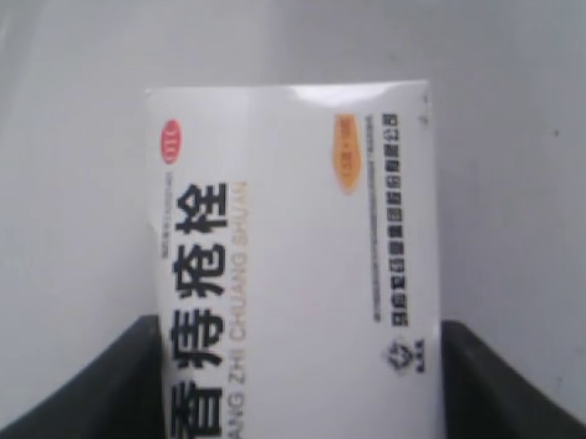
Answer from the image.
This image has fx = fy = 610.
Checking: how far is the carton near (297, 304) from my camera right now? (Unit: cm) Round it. I'd estimate 10 cm.
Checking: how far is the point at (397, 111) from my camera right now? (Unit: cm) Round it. I'd estimate 11 cm.
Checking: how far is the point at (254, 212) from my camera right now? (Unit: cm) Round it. I'd estimate 11 cm.
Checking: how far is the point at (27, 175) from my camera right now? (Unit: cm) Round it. I'd estimate 16 cm.
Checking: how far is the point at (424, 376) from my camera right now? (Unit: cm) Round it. I'd estimate 10 cm.
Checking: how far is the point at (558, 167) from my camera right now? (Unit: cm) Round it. I'd estimate 15 cm.
